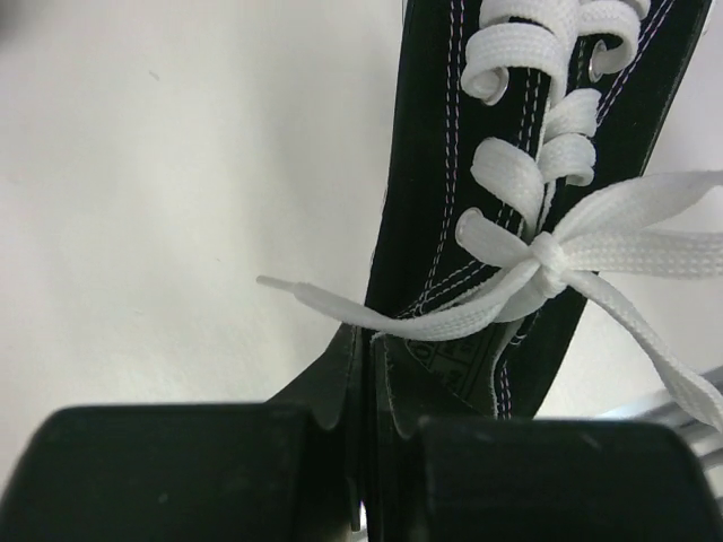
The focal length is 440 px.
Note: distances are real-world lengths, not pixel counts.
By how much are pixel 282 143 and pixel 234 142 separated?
3.3 cm

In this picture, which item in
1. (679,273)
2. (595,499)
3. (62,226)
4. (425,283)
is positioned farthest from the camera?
(62,226)

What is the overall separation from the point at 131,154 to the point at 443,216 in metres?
0.257

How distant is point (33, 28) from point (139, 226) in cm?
15.3

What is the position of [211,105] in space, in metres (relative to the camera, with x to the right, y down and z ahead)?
(-0.106, -0.114, 0.300)

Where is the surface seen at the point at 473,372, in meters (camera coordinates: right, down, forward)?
(0.031, 0.029, 0.128)

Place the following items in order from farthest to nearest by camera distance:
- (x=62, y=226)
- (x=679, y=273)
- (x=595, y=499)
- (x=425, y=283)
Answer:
(x=62, y=226) → (x=425, y=283) → (x=679, y=273) → (x=595, y=499)

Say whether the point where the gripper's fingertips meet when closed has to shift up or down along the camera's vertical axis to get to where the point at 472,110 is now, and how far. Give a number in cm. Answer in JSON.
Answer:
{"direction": "up", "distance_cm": 6.0}

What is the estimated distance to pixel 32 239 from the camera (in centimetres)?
28.4

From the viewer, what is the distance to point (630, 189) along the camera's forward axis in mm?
96

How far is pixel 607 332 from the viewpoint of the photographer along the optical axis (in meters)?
0.308

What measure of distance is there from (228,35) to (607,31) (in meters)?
0.275

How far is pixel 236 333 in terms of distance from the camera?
289 mm

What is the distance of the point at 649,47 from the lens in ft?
0.378

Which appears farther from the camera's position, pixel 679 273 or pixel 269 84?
pixel 269 84

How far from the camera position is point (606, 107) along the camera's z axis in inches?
4.65

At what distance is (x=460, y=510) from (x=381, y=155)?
0.293 m

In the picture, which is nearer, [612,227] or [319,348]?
[612,227]

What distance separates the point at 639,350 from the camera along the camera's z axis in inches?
12.13

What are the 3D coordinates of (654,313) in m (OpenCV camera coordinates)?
(0.205, 0.030, 0.312)

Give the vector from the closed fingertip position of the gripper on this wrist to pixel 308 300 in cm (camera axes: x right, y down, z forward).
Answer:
(-4.0, 0.0, 14.4)

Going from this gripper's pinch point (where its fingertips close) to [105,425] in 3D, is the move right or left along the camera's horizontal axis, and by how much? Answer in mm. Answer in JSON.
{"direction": "left", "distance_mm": 21}

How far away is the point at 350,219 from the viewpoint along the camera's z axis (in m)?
0.301

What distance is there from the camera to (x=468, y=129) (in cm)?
11.1

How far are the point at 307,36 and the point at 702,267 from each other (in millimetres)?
300

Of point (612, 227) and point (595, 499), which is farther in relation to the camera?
point (612, 227)

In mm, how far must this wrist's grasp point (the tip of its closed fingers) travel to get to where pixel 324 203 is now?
167
